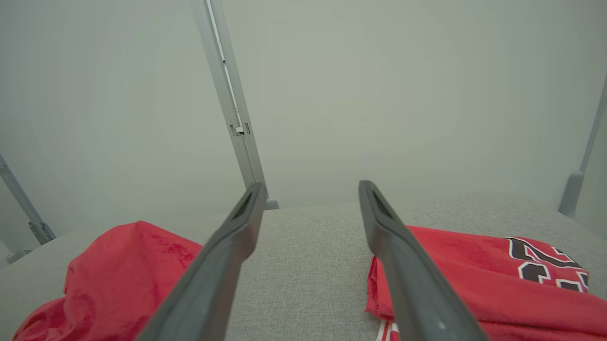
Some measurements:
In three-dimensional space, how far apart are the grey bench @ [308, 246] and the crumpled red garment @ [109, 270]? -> 240 mm.
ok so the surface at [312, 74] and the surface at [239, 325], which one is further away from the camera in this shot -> The surface at [312, 74].
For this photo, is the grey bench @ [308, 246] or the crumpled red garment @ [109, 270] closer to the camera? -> The crumpled red garment.
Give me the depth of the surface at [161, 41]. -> 650 mm.
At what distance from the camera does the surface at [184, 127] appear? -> 743 mm.
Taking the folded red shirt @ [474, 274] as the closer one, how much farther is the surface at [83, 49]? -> 457 mm.
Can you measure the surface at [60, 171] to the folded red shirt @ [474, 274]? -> 1282 mm.
